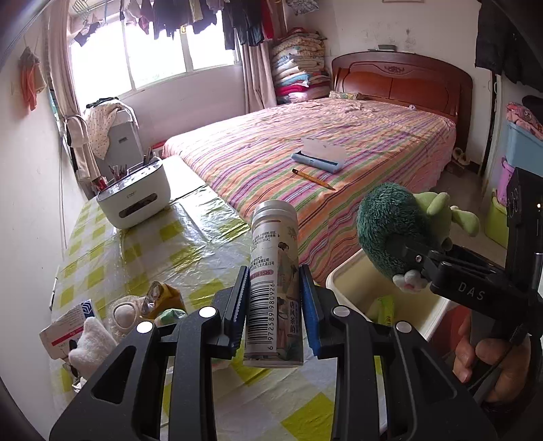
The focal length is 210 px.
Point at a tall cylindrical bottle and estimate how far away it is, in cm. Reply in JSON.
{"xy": [275, 282], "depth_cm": 10.1}
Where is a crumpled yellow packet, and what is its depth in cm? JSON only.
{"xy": [163, 295], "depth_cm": 22.6}
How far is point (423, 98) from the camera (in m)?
1.315
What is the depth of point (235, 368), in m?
0.199
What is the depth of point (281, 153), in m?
0.663
